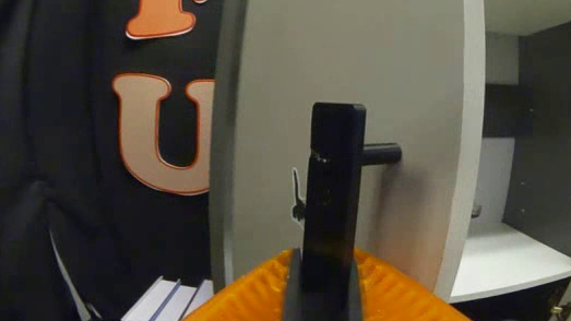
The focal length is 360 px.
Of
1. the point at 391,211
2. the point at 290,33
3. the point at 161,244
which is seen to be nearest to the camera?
the point at 391,211

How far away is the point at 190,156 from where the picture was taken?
83.9cm

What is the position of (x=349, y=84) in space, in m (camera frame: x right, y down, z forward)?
(0.031, -0.042, 0.164)

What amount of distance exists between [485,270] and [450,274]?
0.410 meters

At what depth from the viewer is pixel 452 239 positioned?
116 millimetres

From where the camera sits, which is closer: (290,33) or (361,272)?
(361,272)

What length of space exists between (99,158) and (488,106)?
928mm

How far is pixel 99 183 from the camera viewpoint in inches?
33.98

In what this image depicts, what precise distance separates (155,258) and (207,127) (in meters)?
0.471

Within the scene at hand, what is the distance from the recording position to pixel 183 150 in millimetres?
835

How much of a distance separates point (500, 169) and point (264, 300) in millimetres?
670

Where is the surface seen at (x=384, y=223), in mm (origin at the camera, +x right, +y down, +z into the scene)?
(42, 33, 147)

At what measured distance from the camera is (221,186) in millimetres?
343

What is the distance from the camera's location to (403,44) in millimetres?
130

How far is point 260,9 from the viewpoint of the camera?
10.84 inches

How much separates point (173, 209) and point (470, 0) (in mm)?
888

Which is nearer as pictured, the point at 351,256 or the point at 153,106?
the point at 351,256

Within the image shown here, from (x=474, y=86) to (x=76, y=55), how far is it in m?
0.936

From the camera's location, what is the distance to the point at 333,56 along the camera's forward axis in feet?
0.576

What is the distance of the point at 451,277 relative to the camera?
0.391ft

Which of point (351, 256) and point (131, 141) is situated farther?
point (131, 141)

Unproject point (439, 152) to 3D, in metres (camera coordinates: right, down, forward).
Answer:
(0.055, -0.001, 0.118)

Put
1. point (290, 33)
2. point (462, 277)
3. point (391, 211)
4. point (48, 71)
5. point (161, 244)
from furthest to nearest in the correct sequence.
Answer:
1. point (161, 244)
2. point (48, 71)
3. point (462, 277)
4. point (290, 33)
5. point (391, 211)
